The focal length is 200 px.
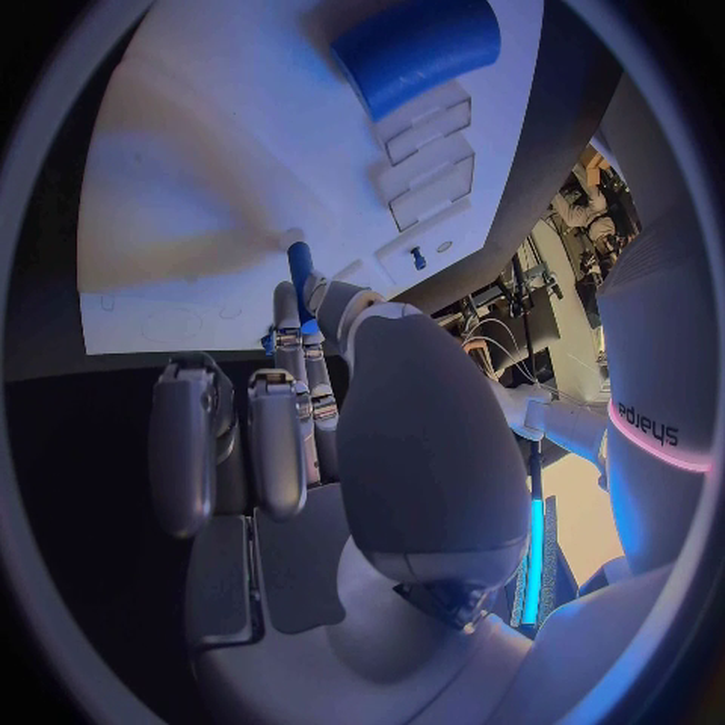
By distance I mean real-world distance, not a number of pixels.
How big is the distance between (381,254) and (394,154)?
11.5 cm

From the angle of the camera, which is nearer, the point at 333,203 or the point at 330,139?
the point at 330,139

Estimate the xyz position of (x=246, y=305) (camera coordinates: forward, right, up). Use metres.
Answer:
(0.194, -0.116, 0.047)

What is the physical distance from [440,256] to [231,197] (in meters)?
0.254

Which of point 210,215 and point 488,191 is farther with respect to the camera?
point 488,191

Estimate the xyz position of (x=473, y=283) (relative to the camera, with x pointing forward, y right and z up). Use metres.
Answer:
(0.515, 0.337, 0.182)

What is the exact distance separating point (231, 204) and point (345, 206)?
7.8 cm

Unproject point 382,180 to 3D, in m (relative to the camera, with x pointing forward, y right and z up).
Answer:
(0.116, 0.018, 0.098)

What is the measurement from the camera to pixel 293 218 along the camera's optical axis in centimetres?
12.4

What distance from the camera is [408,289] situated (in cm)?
35.0

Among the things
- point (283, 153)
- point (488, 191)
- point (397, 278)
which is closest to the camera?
point (283, 153)

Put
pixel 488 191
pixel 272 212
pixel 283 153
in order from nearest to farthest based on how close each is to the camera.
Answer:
pixel 283 153 → pixel 272 212 → pixel 488 191

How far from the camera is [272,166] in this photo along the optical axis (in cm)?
8.4

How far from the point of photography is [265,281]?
6.79 inches

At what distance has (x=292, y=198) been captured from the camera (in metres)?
0.109

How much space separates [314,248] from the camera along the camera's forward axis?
0.533ft

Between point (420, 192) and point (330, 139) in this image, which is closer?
point (330, 139)

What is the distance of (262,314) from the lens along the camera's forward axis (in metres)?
0.225

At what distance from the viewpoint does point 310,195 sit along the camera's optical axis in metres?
0.112

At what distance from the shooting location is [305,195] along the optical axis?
4.37 inches

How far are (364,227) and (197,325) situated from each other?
189 mm

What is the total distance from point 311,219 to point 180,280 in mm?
108

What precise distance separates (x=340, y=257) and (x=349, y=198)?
0.064 metres
